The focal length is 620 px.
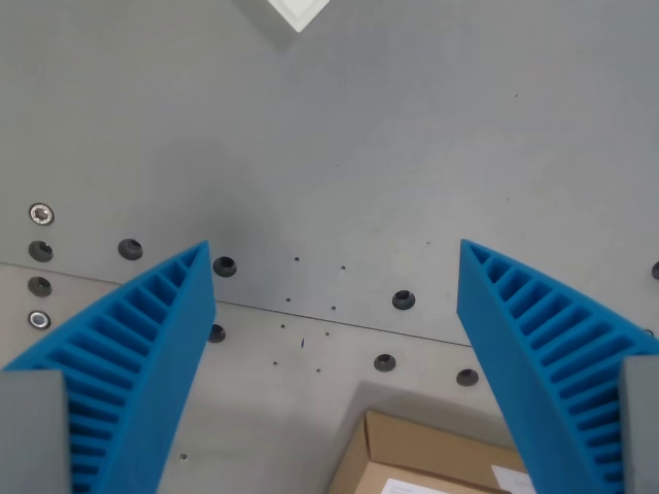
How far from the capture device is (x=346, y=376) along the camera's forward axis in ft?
1.696

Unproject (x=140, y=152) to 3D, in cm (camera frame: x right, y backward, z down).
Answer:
(-13.3, -43.3, -7.0)

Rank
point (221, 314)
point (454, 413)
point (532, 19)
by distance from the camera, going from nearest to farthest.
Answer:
point (532, 19), point (221, 314), point (454, 413)

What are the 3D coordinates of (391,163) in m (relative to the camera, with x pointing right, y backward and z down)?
(0.041, -0.438, -0.064)

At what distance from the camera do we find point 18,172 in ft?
1.435

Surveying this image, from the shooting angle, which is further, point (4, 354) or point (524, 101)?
point (4, 354)

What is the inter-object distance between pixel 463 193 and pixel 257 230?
15.2cm

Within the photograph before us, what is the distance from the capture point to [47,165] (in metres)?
0.436

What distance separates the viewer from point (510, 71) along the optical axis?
0.411 meters

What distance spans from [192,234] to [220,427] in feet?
0.598

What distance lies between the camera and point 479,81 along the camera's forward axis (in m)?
0.413

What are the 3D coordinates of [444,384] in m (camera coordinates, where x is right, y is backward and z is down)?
(0.093, -0.522, 0.110)

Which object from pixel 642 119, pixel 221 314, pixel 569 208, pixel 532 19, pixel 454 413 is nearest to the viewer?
pixel 532 19

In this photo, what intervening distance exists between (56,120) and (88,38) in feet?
0.200

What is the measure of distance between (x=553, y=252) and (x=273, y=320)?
22.1 centimetres

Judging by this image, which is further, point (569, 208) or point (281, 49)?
point (569, 208)

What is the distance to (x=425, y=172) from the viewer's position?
441 millimetres

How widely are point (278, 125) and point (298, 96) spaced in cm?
2.4

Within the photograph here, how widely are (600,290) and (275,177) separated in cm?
26.4

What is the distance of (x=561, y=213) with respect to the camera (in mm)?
455

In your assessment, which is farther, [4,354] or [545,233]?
[4,354]

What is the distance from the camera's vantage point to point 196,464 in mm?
555

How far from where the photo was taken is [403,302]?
0.487 meters
